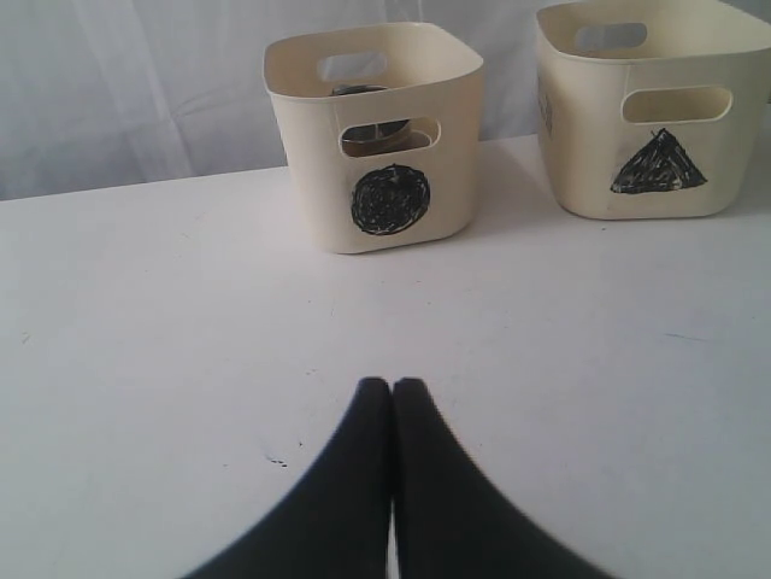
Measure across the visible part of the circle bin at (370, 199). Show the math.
Actual size ≈ 15.8 cm
Opposite edges: (285, 150), (479, 122)
Size in the image = sqrt((479 - 285)^2 + (150 - 122)^2) = 196 px
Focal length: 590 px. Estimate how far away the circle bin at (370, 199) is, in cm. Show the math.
Depth = focal length * actual size / size in the image = 590 * 15.8 / 196 = 47.6 cm
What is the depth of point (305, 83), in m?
0.653
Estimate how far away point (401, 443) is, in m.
0.091
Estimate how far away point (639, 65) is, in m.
0.436
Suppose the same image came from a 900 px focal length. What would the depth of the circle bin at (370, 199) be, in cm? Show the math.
Depth = focal length * actual size / size in the image = 900 * 15.8 / 196 = 72.6 cm
